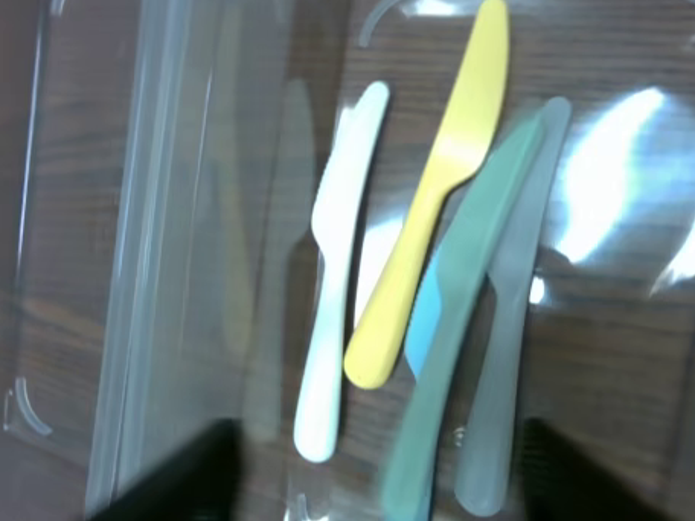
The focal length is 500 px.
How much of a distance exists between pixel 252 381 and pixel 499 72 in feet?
0.604

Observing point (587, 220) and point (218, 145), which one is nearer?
point (587, 220)

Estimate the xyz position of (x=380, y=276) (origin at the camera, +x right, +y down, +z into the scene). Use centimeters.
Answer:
(1.5, 0.7, 22.0)

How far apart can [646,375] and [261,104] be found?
0.208 meters

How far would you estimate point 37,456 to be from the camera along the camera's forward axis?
309mm

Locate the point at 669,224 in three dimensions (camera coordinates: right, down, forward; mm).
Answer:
(124, -14, 182)

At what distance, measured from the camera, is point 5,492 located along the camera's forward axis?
0.321 m

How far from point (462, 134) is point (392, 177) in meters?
0.036

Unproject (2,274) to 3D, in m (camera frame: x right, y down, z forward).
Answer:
(-0.213, 0.009, 0.314)

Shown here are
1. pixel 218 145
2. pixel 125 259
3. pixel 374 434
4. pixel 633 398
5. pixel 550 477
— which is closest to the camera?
pixel 550 477

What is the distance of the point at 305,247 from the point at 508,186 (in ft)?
0.318

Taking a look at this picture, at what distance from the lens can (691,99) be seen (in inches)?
7.00

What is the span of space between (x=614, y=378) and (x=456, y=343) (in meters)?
0.064

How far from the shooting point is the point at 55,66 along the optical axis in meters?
0.292

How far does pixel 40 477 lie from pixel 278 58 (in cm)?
28.5

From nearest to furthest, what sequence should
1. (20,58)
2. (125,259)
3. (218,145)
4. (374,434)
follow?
(374,434), (218,145), (125,259), (20,58)

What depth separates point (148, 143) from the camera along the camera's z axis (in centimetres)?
26.9

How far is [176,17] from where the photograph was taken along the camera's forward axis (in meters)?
0.260

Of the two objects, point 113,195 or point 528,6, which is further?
point 113,195

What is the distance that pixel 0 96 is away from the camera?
1.014 ft

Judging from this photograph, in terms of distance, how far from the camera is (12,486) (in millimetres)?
318

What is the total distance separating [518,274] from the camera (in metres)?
0.195
